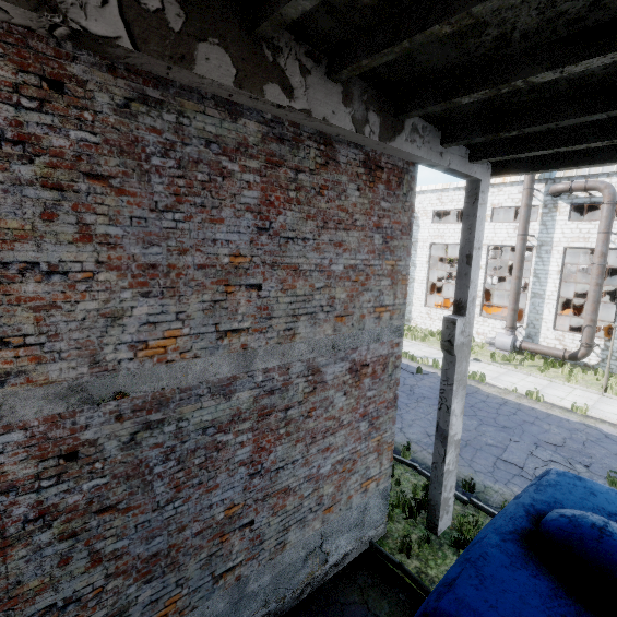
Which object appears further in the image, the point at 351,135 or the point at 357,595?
the point at 357,595

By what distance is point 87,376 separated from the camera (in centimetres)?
361

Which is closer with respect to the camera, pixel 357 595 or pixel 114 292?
pixel 114 292

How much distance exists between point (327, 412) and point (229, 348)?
7.52 ft

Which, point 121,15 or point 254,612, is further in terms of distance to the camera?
point 254,612

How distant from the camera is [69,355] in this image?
11.4 feet

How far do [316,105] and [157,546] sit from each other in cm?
558

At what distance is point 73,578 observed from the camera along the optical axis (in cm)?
388

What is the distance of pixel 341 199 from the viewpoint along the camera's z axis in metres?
5.39

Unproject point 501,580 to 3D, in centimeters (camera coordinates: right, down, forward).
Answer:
(146, 204, 271)

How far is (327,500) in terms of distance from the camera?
638 centimetres

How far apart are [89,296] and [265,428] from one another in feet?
9.74

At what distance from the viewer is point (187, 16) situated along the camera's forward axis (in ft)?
9.50

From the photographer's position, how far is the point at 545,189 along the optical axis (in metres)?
21.0

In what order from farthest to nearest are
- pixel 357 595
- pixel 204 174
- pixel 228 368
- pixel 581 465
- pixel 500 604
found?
pixel 581 465
pixel 357 595
pixel 228 368
pixel 204 174
pixel 500 604

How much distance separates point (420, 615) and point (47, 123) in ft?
16.1

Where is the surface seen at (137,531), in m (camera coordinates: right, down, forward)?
(-1.98, 2.57, 4.23)

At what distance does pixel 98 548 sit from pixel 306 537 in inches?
134

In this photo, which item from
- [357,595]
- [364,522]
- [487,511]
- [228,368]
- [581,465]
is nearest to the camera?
[228,368]

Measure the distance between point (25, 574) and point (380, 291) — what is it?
18.8 ft

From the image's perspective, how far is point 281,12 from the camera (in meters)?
2.94

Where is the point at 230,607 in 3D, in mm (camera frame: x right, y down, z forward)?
(-1126, 4361, 5359)

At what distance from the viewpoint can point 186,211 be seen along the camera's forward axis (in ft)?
12.9
